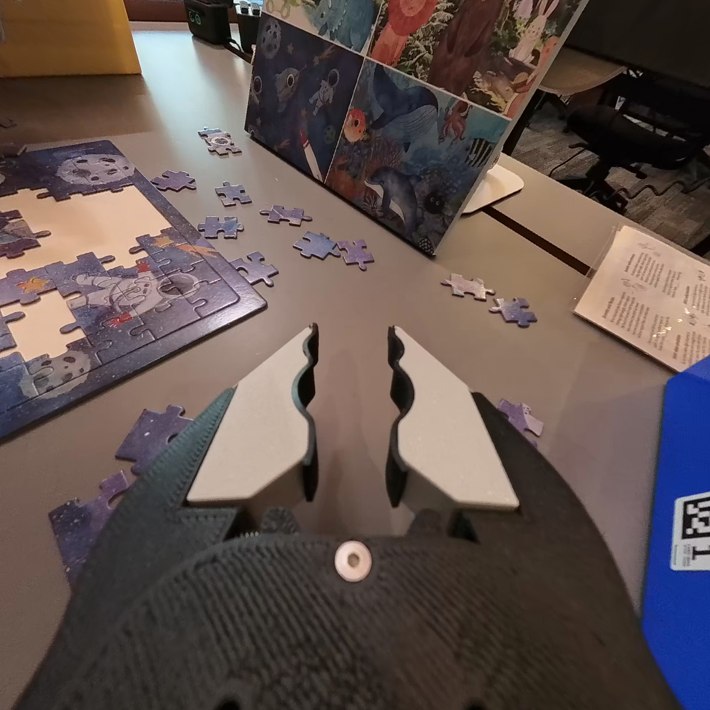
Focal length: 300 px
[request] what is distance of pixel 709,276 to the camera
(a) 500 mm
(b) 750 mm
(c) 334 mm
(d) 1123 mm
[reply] (c)
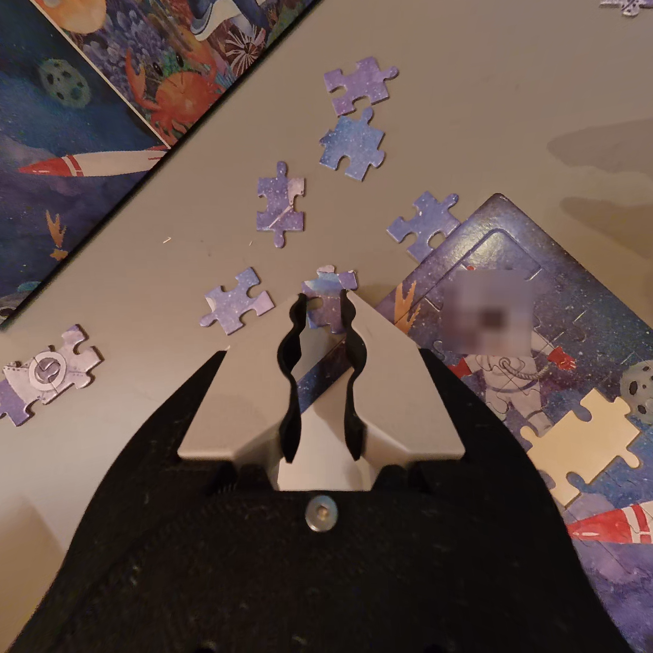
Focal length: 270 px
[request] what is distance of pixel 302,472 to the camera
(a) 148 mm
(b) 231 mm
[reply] (a)
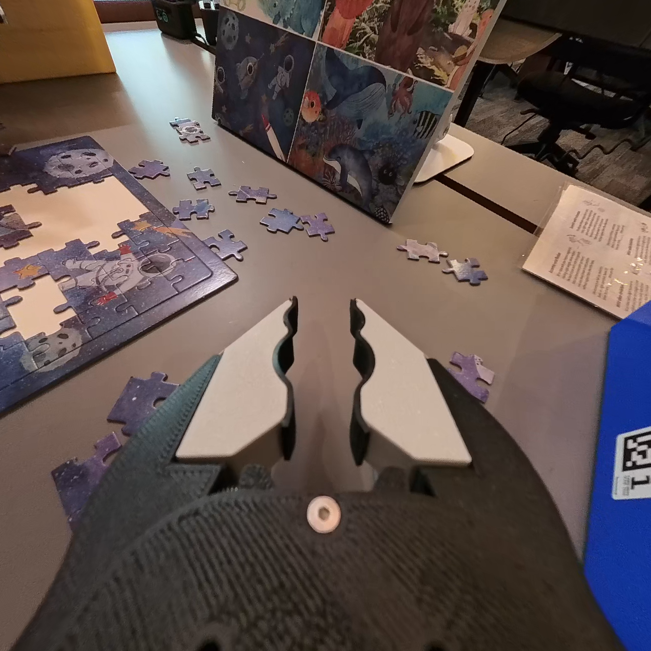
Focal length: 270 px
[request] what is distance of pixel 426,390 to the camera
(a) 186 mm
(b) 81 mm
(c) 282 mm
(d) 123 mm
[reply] (b)
